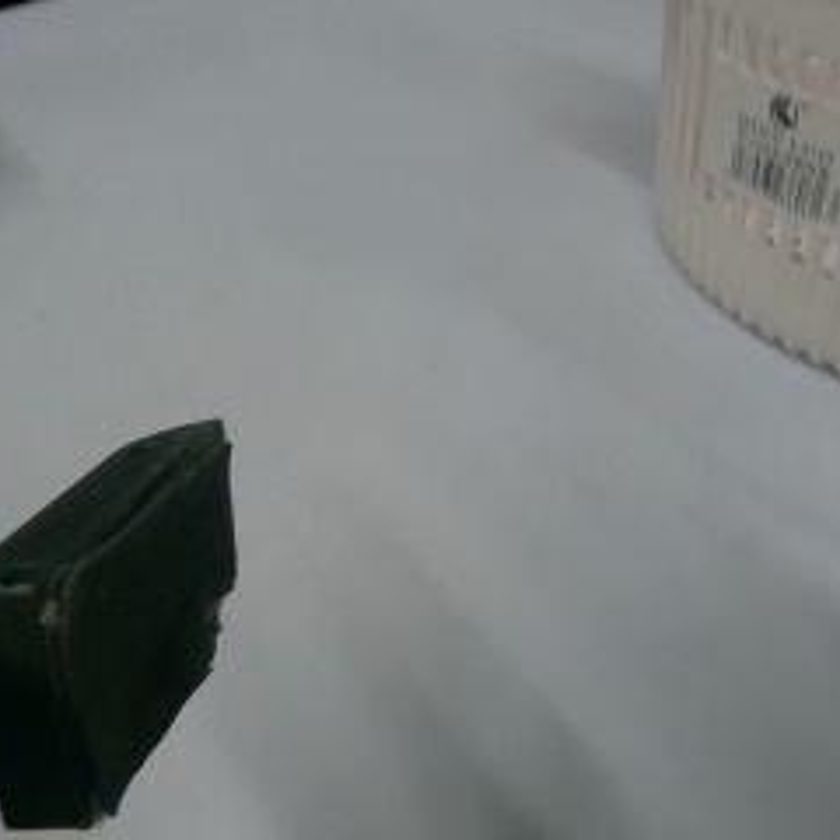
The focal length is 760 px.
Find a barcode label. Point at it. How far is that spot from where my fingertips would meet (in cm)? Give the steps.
Where the fingertips would meet: at (538, 463), depth ≈ 11.2 cm
Barcode label: at (796, 152), depth ≈ 17.3 cm
Forward = object depth − fingertip depth = 17.3 − 11.2 = 6.1 cm
Right of the fingertips ≈ 6.4 cm
Down from the fingertips ≈ -6.7 cm
Straight-line distance = √(forward² + right² + down²) = √(6.1² + 6.4² + (-6.7)²) = 11.1 cm
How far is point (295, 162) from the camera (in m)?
0.306
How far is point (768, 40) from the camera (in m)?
0.164
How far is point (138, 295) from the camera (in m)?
0.255
